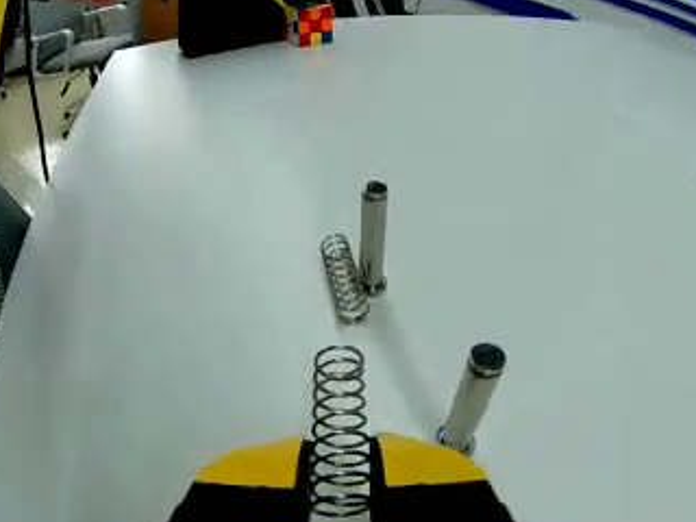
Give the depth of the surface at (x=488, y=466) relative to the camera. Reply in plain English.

The range from the camera to the surface at (x=488, y=466) is 15.9 centimeters.

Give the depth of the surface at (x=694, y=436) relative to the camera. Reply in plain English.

The range from the camera to the surface at (x=694, y=436) is 15.5 centimeters.

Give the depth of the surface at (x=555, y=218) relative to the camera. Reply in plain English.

The range from the camera to the surface at (x=555, y=218) is 28.1 centimeters.

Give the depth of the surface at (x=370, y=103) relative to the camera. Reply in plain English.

The range from the camera to the surface at (x=370, y=103) is 42.4 centimeters.

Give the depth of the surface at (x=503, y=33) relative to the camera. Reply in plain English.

The range from the camera to the surface at (x=503, y=33) is 69.9 centimeters.

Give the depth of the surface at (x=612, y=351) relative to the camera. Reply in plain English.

The range from the camera to the surface at (x=612, y=351) is 19.7 centimeters.

